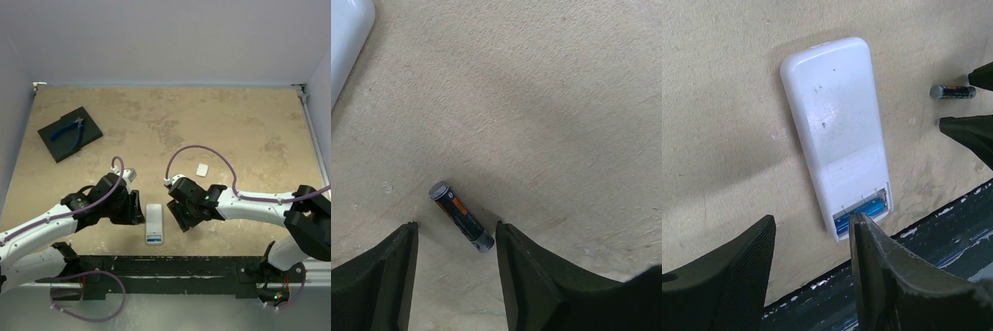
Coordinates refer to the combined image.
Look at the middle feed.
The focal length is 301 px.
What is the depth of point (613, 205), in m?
0.15
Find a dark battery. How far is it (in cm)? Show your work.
Position in the image: (461, 216)
Endpoints: (433, 185), (491, 248)
Size in the image = sqrt((491 - 433)^2 + (248 - 185)^2) = 86 px
True size ≈ 4.5 cm
Distance = focal length * true size / size in the image = 301 * 4.5 / 86 = 15.8 cm
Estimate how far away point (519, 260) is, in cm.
9.5
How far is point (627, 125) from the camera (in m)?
0.13
